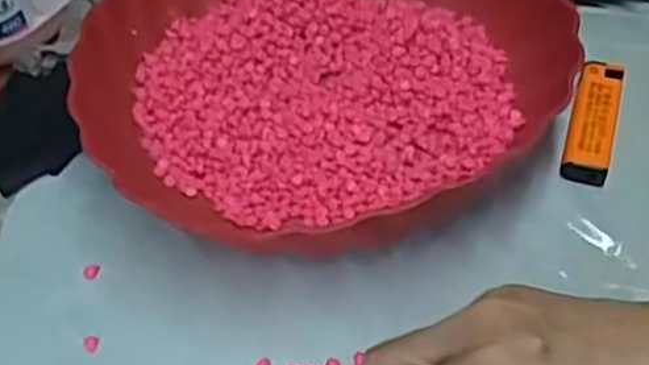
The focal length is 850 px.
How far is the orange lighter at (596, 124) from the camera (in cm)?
43.5
